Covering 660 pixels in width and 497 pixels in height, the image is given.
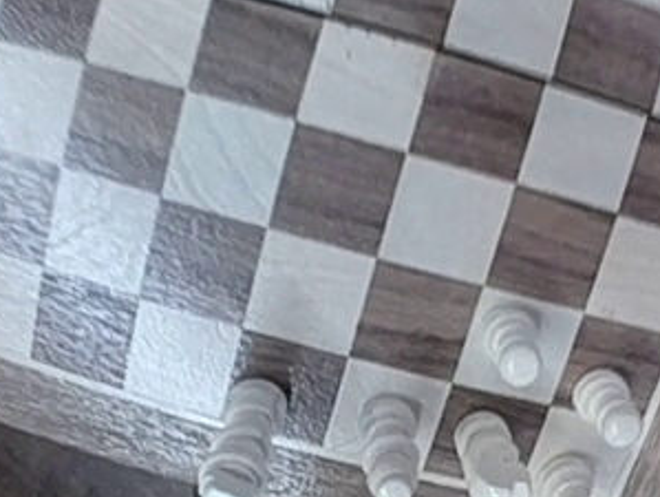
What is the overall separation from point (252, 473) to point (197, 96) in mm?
98

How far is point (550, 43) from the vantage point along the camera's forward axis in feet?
0.62

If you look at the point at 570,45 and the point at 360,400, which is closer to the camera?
the point at 570,45

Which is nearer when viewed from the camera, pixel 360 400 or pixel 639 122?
pixel 639 122

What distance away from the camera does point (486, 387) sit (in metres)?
0.21

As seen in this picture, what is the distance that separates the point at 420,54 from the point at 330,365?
0.293 ft

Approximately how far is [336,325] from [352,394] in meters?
0.02

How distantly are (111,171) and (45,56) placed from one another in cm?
3.8

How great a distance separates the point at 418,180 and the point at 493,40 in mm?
42

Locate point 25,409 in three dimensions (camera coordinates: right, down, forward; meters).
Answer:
(-0.096, 0.051, 0.219)

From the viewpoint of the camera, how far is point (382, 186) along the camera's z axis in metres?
0.20

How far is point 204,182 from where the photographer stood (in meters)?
0.20

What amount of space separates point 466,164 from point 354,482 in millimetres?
100

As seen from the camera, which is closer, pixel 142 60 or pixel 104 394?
pixel 142 60

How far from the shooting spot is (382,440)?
0.664ft

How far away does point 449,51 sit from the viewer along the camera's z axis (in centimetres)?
19.0

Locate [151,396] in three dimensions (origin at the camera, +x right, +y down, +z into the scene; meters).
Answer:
(-0.053, 0.044, 0.215)

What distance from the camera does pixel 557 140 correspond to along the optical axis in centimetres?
19.4

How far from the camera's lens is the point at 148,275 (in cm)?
20.7

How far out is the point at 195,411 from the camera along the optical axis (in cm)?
21.6

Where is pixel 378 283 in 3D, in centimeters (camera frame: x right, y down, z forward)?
(1.3, 1.0, 20.5)
